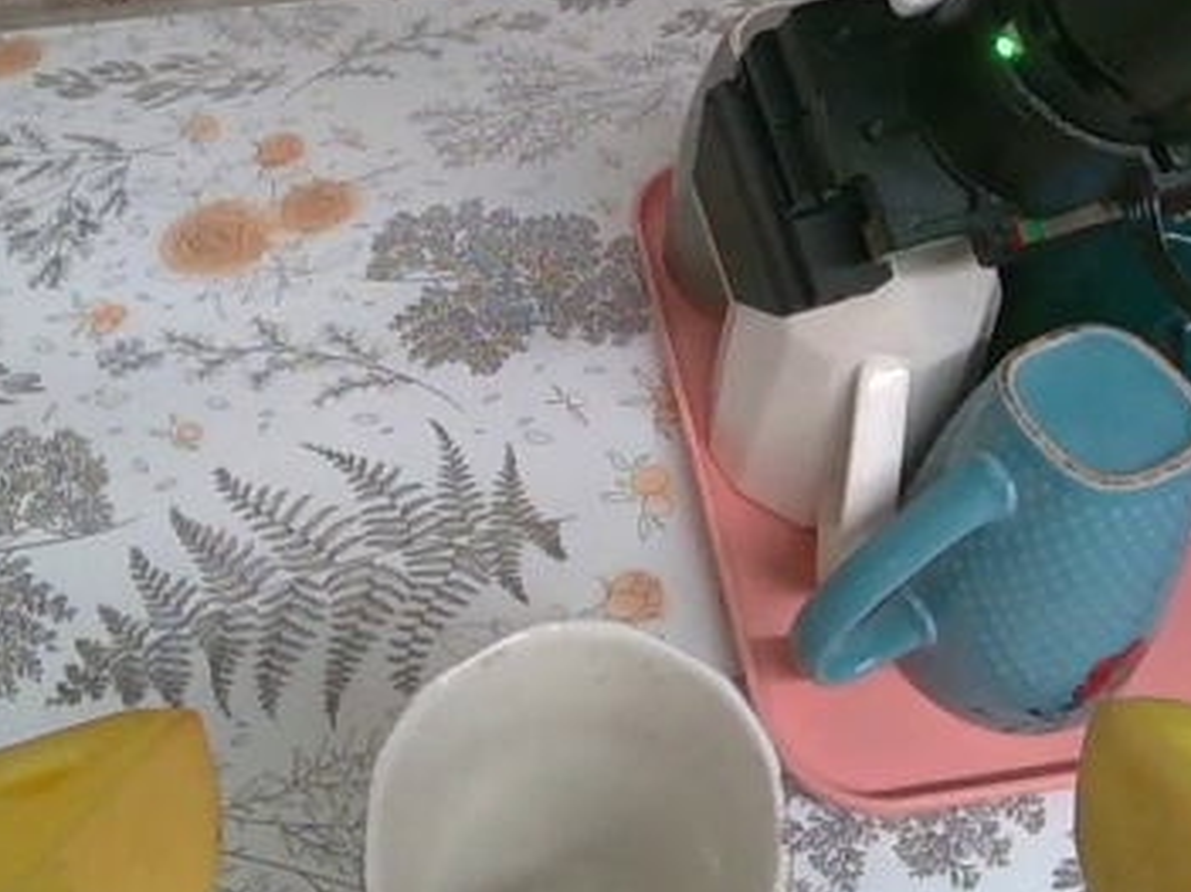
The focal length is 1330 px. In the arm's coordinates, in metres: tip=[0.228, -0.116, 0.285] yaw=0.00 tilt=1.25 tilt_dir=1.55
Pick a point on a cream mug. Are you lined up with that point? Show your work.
Cream mug: pixel (415, 822)
Spot straight below the gripper: below the picture
Gap right in the picture: about -0.035 m
Gap up in the picture: about 0.070 m
Picture right, in the arm's axes = (cos(yaw), sin(yaw)) = (cos(0.00), sin(0.00)) = (1.000, 0.000)
Picture up, in the arm's axes = (-sin(yaw), cos(yaw)) = (0.000, 1.000)
Move = gap right * picture right + gap up * picture up = -0.035 * (1.000, 0.000) + 0.070 * (0.000, 1.000) = (-0.035, 0.070) m
New position = tip + move = (0.228, -0.116) + (-0.035, 0.070) = (0.193, -0.046) m
Length of the move = sqrt((-0.035)^2 + 0.070^2) = 0.078 m
Lined up (within 0.02 m)? 0.078 >= 0.02, so no
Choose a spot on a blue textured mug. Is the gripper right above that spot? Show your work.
Blue textured mug: pixel (1036, 517)
Spot straight below the gripper: below the picture
Gap right in the picture: about 0.110 m
Gap up in the picture: about 0.150 m
Picture right, in the arm's axes = (cos(yaw), sin(yaw)) = (cos(0.00), sin(0.00)) = (1.000, 0.000)
Picture up, in the arm's axes = (-sin(yaw), cos(yaw)) = (0.000, 1.000)
Move = gap right * picture right + gap up * picture up = 0.110 * (1.000, 0.000) + 0.150 * (0.000, 1.000) = (0.110, 0.150) m
New position = tip + move = (0.228, -0.116) + (0.110, 0.150) = (0.338, 0.034) m
Length of the move = sqrt(0.110^2 + 0.150^2) = 0.186 m
Lined up (within 0.02 m)? 0.186 >= 0.02, so no
